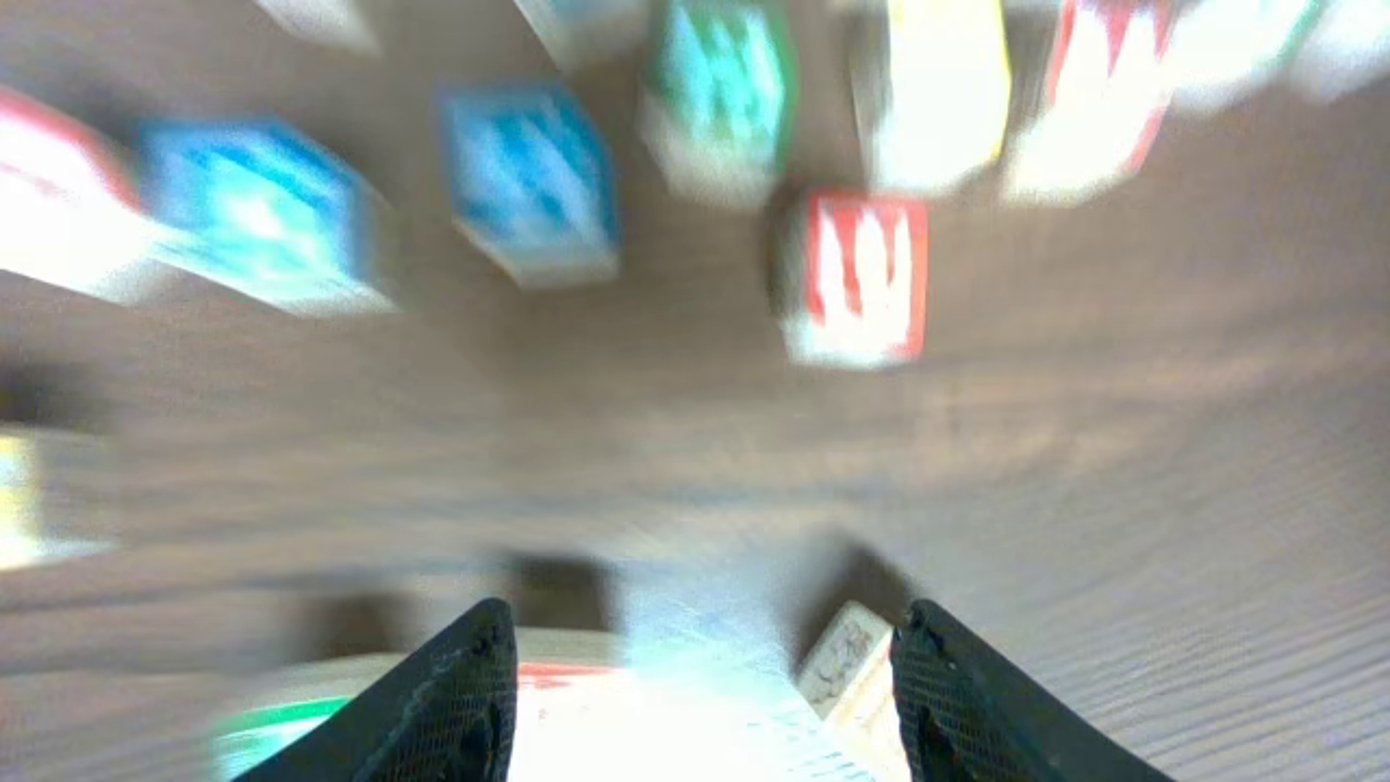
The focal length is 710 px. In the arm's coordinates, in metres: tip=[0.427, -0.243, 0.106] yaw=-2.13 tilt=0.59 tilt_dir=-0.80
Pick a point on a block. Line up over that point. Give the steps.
Block: at (722, 77)
Where the gripper would land: (636, 552)
Gap right in the picture ≈ 0.017 m
Gap up in the picture ≈ 0.122 m
Picture right, in the arm's axes = (cos(yaw), sin(yaw)) = (cos(-2.13), sin(-2.13)) = (-0.531, -0.848)
Picture up, in the arm's axes = (-sin(yaw), cos(yaw)) = (0.848, -0.531)
Move = gap right · picture right + gap up · picture up = 0.017 · (-0.531, -0.848) + 0.122 · (0.848, -0.531) = (0.094, -0.079) m
Target = tip + move = (0.427, -0.243) + (0.094, -0.079) = (0.521, -0.322) m
Distance to move = √(0.094² + (-0.079)²) = 0.123 m
Lined up already (within 0.02 m)? 0.123 ≥ 0.02, so no
